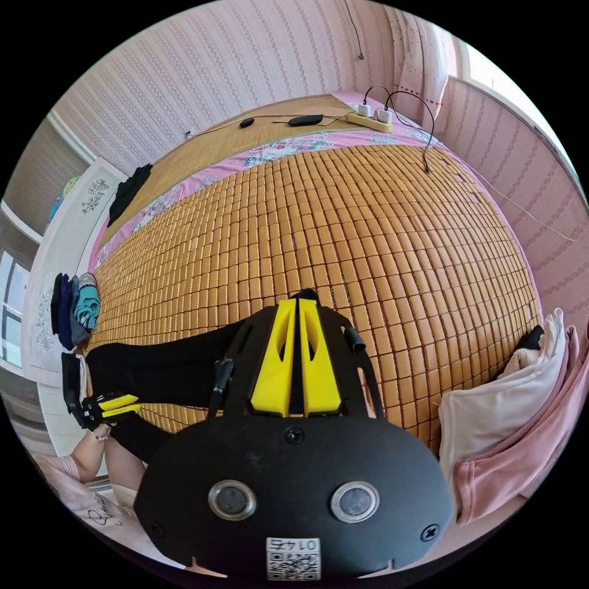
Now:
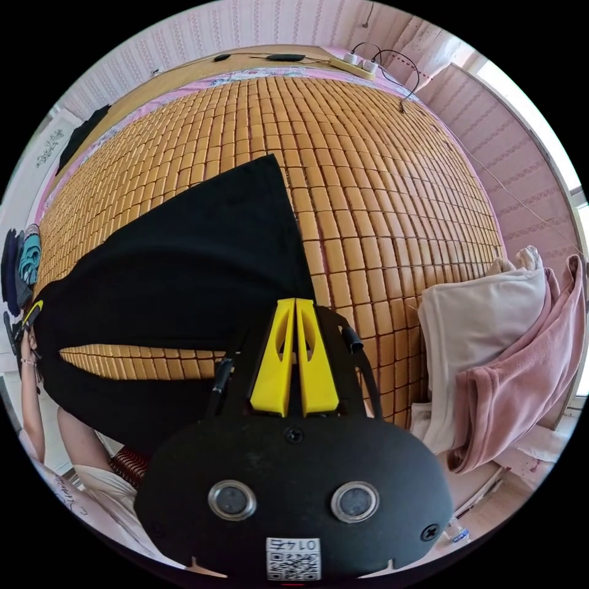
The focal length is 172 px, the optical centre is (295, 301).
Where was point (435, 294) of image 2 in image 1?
[451, 400]
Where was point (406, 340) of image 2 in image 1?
[428, 427]
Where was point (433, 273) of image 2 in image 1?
[459, 366]
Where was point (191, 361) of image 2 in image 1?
hidden
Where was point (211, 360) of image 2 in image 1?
hidden
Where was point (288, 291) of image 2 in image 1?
hidden
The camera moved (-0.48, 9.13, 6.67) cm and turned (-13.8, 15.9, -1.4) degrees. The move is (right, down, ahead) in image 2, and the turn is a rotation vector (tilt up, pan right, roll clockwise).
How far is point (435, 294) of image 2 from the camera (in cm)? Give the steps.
Same point in image 1: (451, 400)
Lens distortion: too large to triangulate
Depth by eye ≈ 14.9 cm
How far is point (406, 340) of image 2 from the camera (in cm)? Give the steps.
Same point in image 1: (428, 427)
Lens distortion: too large to triangulate
Depth by eye ≈ 18.8 cm
